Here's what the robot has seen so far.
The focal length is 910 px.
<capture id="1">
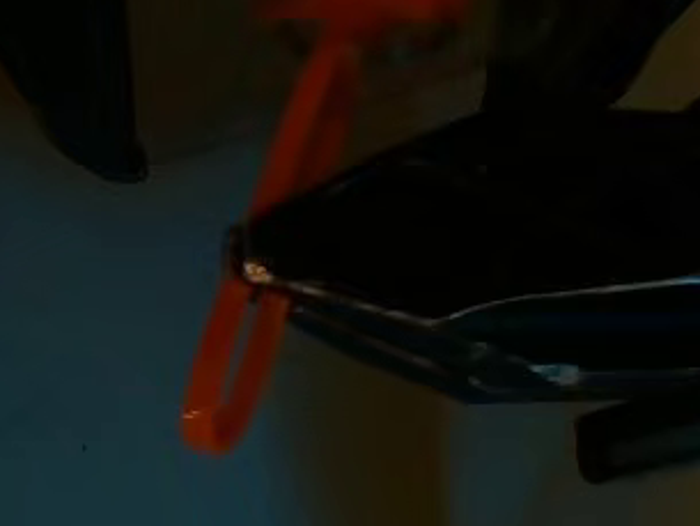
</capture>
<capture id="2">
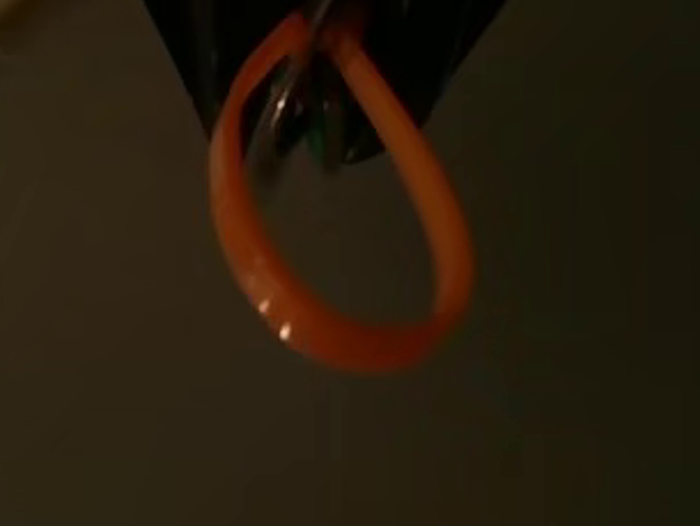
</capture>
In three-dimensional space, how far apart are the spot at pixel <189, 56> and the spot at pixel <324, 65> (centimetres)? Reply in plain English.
Roughly 1.2 centimeters in a straight line.
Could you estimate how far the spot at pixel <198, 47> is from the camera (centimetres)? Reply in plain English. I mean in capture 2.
Depth: 7.6 centimeters.
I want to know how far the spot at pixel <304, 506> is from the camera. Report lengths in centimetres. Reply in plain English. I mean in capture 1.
The spot at pixel <304, 506> sits about 17.4 centimeters away.
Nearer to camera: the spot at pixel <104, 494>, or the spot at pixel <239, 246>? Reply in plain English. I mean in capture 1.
The spot at pixel <239, 246>, by the look of it.
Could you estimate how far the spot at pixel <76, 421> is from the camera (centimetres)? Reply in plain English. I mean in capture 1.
12.9 centimeters, roughly.
